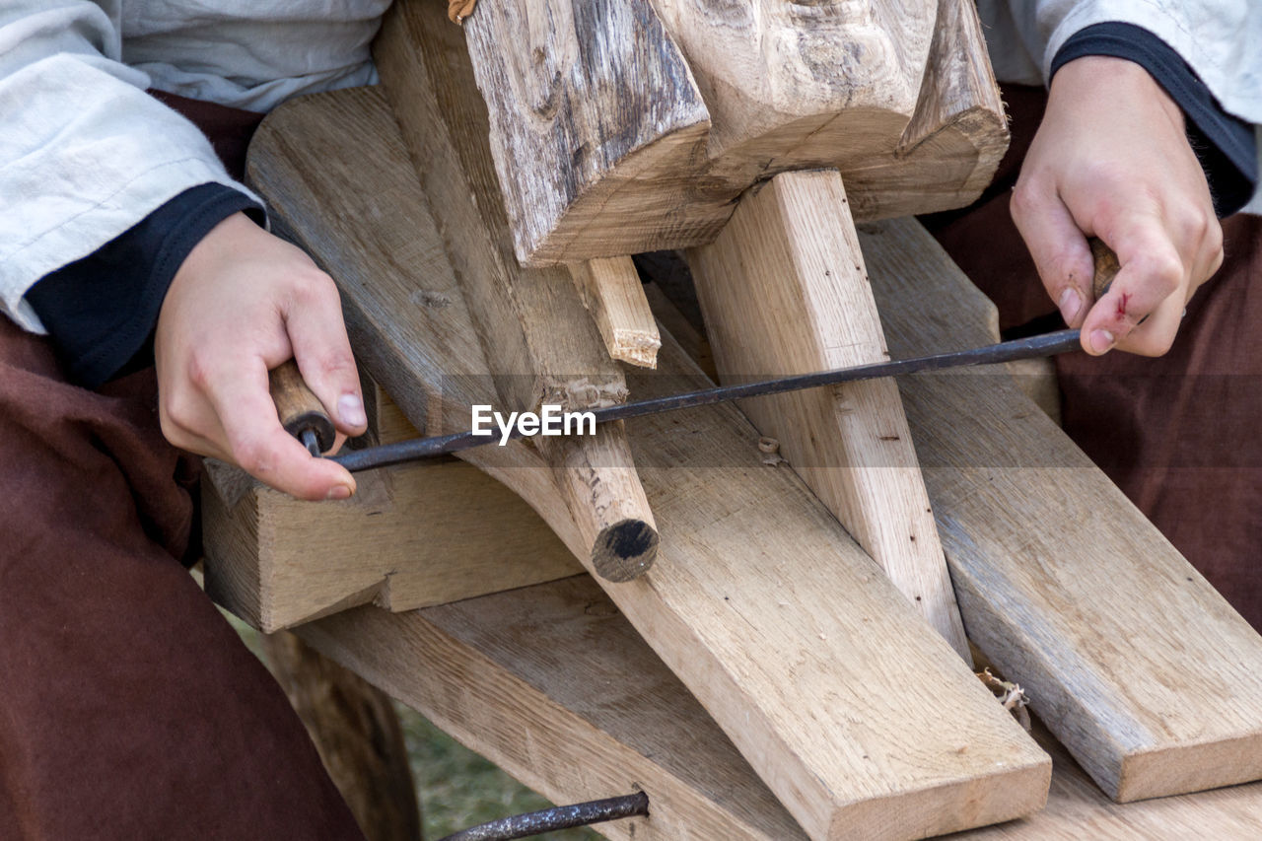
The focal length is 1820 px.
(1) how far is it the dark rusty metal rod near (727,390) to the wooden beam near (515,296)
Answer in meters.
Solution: I'd say 0.106 meters.
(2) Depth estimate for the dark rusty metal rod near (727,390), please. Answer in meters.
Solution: I'd say 0.799 meters.
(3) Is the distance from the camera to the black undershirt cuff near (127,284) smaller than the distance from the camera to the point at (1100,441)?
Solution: yes
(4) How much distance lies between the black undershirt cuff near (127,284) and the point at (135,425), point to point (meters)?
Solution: It comes to 0.063 meters.
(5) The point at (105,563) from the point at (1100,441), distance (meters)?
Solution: It's about 0.512 meters.
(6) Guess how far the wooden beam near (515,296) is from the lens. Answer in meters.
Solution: It's roughly 0.820 meters from the lens.
